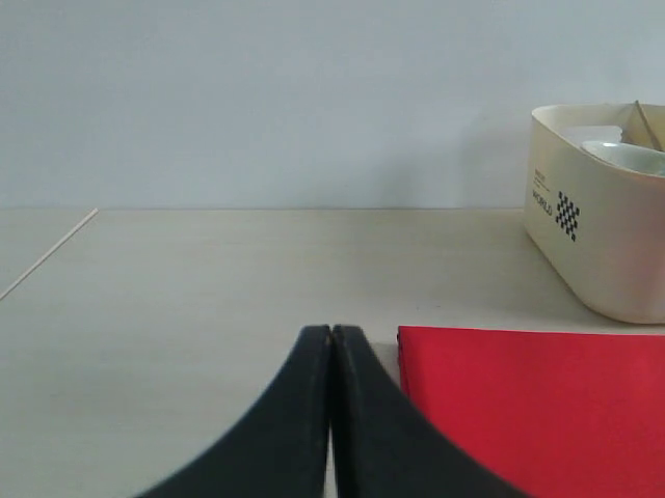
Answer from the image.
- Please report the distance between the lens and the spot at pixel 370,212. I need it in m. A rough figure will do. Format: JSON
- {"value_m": 0.66}
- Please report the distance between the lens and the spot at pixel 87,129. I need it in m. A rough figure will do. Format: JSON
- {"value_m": 0.64}
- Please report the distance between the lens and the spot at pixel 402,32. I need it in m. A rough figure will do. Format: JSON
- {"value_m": 0.56}
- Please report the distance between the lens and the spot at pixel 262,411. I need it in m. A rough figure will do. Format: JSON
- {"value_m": 0.08}
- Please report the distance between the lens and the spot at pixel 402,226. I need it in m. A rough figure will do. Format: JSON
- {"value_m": 0.62}
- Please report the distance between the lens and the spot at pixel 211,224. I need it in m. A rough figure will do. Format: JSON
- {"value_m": 0.64}
